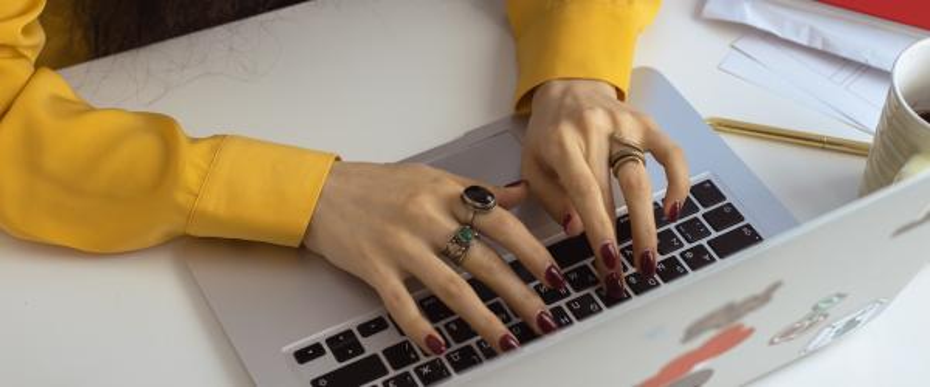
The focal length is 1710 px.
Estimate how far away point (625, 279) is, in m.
1.08
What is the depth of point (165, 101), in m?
1.20
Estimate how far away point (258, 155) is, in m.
1.12
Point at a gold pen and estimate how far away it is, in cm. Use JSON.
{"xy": [789, 136], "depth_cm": 118.0}
